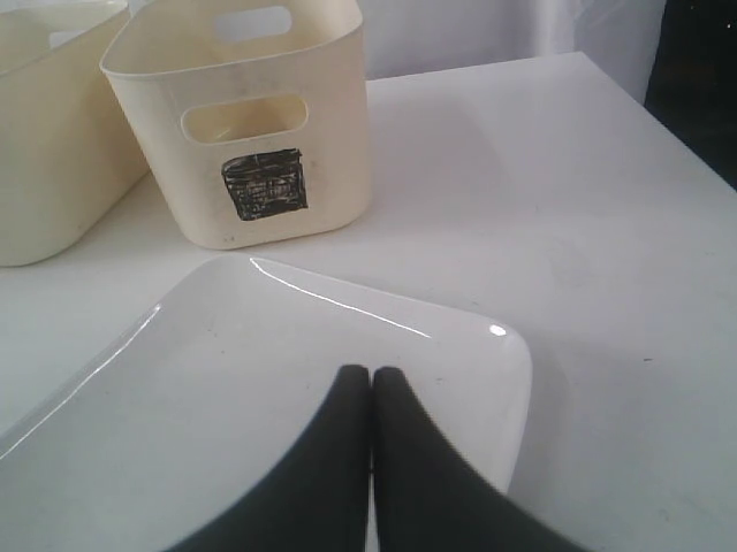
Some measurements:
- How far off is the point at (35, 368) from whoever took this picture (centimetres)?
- Somewhere near 38.0 cm.
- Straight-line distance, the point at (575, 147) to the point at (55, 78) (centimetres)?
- Estimated: 43.5 cm.
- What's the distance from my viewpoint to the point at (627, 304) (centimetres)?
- It's about 35.6 cm away.
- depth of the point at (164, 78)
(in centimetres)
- Somewhere near 34.8 cm.
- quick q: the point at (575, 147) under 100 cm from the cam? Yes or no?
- Yes
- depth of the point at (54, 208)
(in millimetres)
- Looks like 467 mm.
